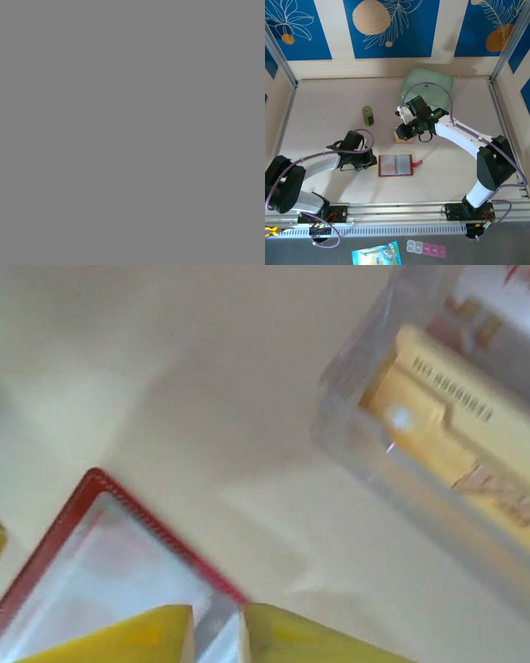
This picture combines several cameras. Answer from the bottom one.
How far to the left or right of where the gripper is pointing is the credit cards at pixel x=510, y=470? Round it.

8 cm right.

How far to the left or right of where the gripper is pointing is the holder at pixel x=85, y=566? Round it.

5 cm left.

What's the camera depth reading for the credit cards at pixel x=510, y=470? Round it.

Approximately 16 cm.

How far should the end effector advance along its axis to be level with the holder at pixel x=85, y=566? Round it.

Approximately 12 cm.

